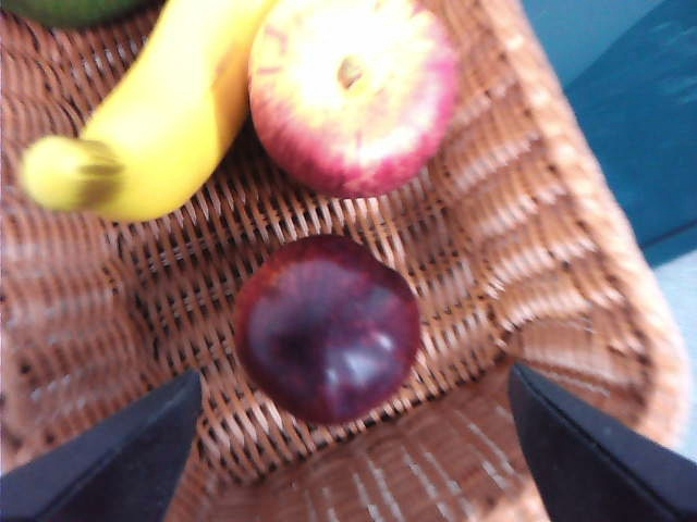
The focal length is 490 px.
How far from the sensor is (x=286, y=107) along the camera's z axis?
14.8cm

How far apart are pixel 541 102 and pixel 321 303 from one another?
3.93 inches

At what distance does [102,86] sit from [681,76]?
0.862 ft

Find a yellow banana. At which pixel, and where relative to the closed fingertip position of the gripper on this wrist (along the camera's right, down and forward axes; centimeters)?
(153, 121), offset (-6.0, -7.0, 2.0)

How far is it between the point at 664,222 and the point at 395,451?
15.9 cm

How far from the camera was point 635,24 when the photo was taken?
9.44 inches

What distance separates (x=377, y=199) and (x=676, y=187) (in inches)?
5.51

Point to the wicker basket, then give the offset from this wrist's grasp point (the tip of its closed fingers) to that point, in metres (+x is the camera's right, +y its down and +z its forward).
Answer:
(566, 249), offset (0.071, -0.034, 0.046)

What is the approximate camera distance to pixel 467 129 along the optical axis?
188 mm

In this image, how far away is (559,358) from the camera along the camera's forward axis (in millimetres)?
181

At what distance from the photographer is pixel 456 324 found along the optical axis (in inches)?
8.10

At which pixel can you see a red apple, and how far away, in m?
(351, 91), 0.148 m

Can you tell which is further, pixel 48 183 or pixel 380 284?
pixel 380 284

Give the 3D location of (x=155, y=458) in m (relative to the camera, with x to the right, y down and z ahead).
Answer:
(-0.040, 0.039, 0.099)

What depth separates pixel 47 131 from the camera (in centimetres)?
18.3

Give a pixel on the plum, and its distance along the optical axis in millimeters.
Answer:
[326,327], 137 millimeters

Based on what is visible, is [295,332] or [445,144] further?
[445,144]

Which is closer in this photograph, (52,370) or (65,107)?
(52,370)

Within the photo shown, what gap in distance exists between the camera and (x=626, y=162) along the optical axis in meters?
0.23

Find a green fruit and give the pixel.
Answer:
(65, 10)

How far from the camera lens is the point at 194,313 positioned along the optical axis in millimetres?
196

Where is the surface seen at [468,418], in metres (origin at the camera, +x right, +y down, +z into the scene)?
(0.042, 0.058, 0.184)
